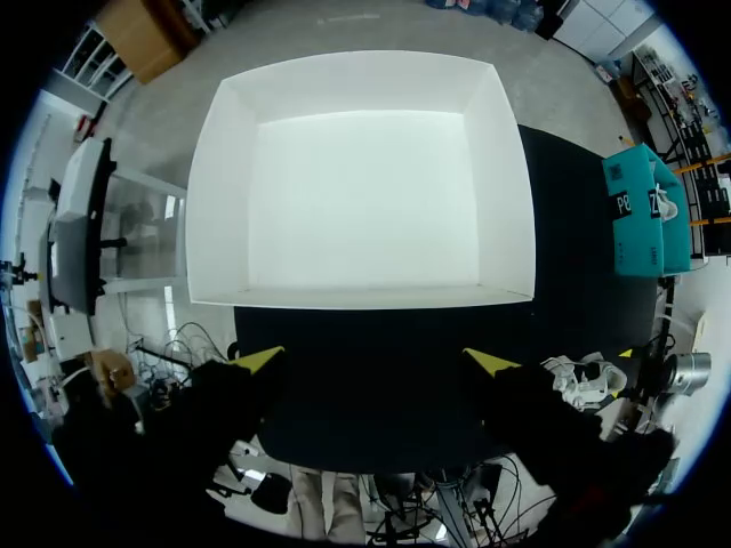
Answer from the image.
How far is the point at [451, 266] from where the picture was taken?
Answer: 35 centimetres
the camera and the point at [344, 441] less than 20 centimetres apart?
Answer: no
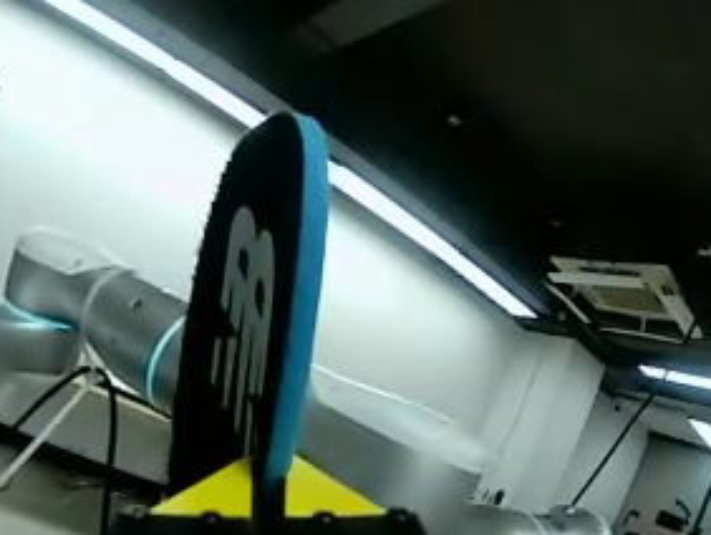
How far is the point at [485, 299] from where the picture was taken?
Answer: 471 centimetres
the camera and the point at [659, 84] less than 120 centimetres apart?
Answer: no
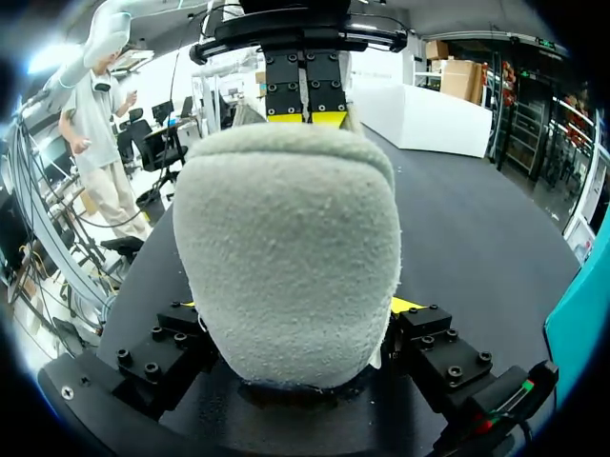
How far is the point at [172, 161] from where the picture was taken?
Answer: 165 centimetres
the camera and the point at [204, 119] less than 90 centimetres apart?
Answer: no
